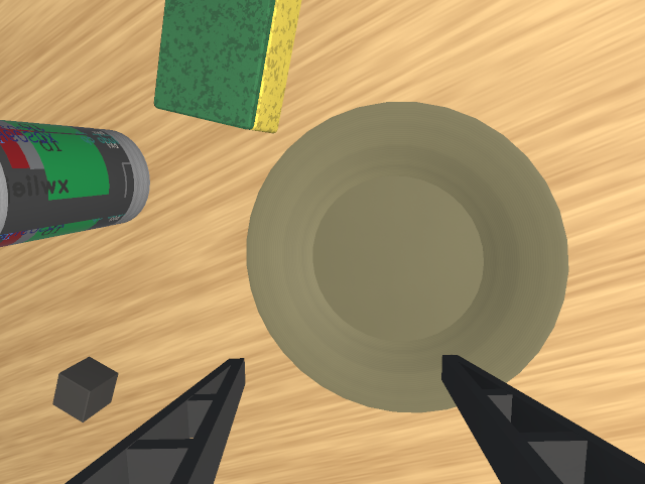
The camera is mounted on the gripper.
range the plate seen at (405, 253) to the sponge seen at (227, 59) (m) = 0.14
sensor-to-block seen at (85, 388) distance (m) = 0.29
camera depth of the sponge seen at (227, 59) (m) = 0.21
camera range to the plate seen at (405, 253) (m) = 0.23
pixel (597, 238) depth value (m) = 0.21
distance camera to pixel (102, 287) (m) = 0.31
